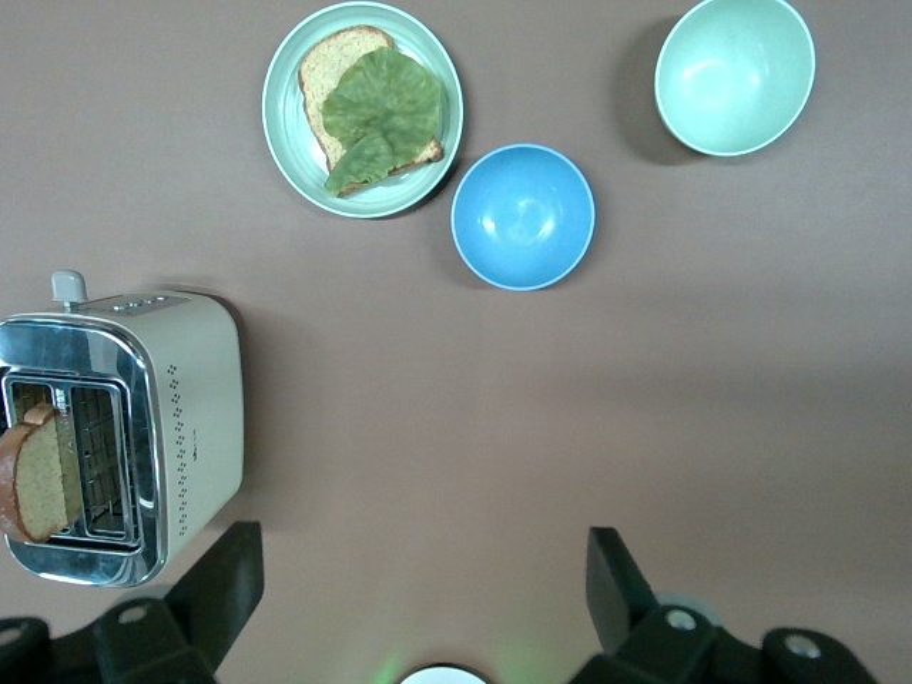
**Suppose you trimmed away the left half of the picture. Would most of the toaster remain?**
no

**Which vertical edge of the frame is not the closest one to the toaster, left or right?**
right

